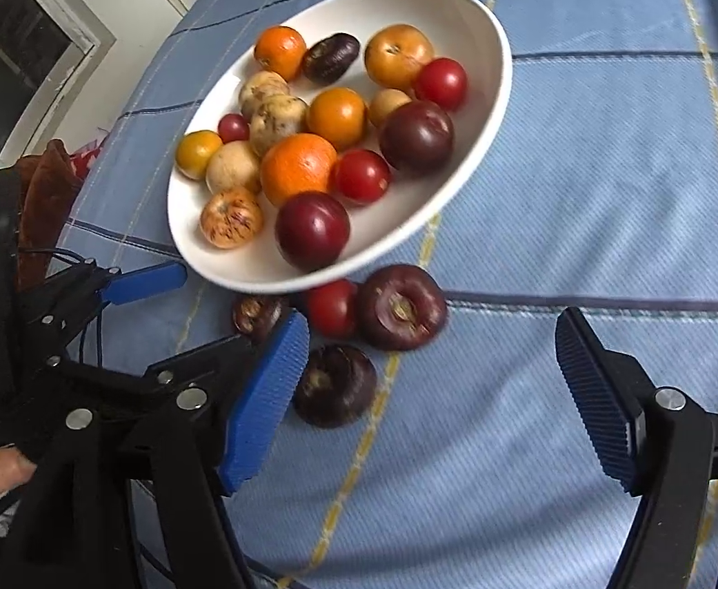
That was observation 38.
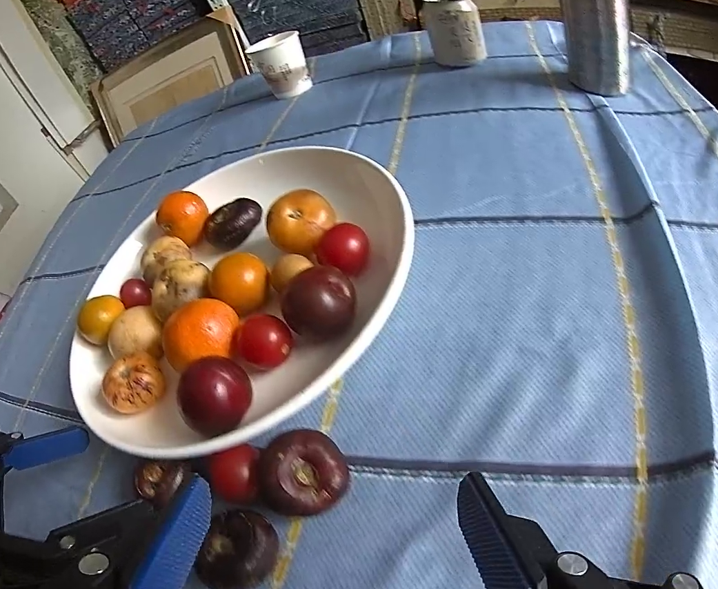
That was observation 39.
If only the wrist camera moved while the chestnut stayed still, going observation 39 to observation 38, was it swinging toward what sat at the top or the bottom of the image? the bottom
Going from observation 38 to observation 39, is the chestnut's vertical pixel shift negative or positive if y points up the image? negative
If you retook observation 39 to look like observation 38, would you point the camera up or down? down
